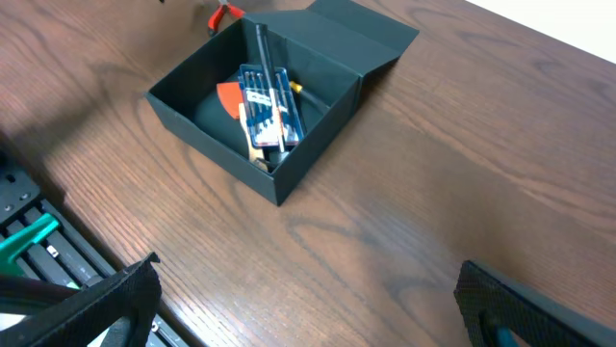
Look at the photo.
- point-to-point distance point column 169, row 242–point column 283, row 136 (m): 0.189
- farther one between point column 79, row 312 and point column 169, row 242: point column 169, row 242
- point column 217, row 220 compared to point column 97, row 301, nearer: point column 97, row 301
